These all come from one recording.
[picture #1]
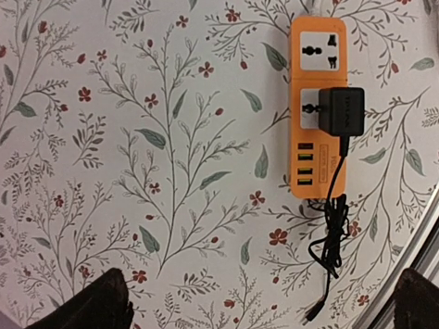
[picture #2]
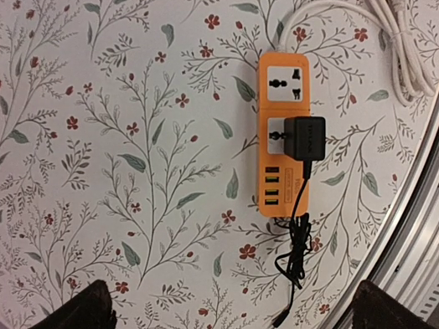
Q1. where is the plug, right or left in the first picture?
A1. right

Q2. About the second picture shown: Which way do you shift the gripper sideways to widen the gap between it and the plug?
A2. left

